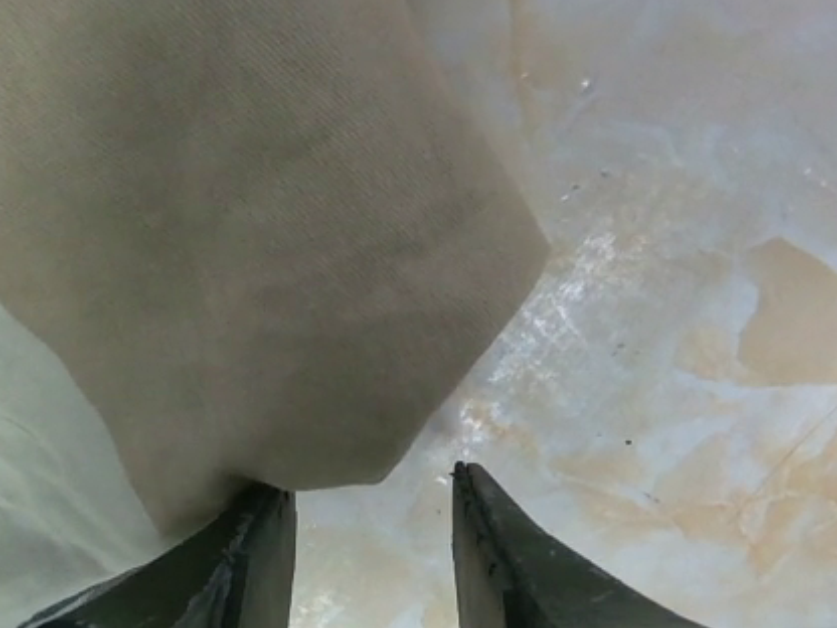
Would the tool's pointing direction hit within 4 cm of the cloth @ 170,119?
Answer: No.
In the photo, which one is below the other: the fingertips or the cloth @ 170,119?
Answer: The fingertips appear below the cloth @ 170,119 in the photo.
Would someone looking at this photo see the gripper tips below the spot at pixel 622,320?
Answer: Yes.
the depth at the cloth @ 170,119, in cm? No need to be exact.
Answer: Somewhere near 10 cm.
